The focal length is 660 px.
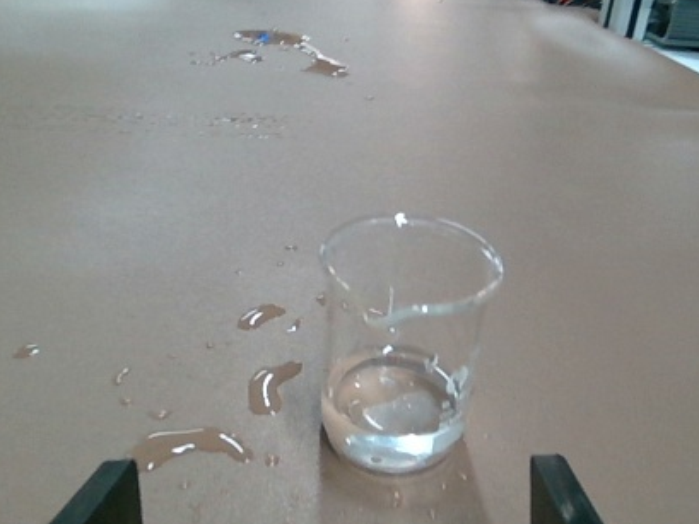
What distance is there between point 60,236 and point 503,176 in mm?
239

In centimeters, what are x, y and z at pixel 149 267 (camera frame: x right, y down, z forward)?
(-8.4, 0.2, 28.2)

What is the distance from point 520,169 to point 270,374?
23.0 cm

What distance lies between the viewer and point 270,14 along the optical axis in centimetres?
74.6

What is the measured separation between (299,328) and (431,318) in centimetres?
5.0

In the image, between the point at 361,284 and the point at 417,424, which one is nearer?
the point at 417,424

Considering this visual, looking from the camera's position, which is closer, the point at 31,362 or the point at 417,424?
the point at 417,424

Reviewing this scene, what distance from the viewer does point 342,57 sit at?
59.9 centimetres

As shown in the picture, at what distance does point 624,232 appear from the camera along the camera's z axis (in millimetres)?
333

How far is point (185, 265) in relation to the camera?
0.935 ft

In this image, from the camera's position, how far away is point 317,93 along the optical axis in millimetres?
501

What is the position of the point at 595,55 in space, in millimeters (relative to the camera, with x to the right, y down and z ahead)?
(256, -215, 664)

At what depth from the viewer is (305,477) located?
195 millimetres

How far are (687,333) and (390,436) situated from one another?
14.2 centimetres

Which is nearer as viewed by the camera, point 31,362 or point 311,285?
point 31,362

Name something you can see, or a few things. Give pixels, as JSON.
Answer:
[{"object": "small glass beaker", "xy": [409, 345]}]

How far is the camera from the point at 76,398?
21.6 centimetres

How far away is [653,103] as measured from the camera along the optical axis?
1.734 ft
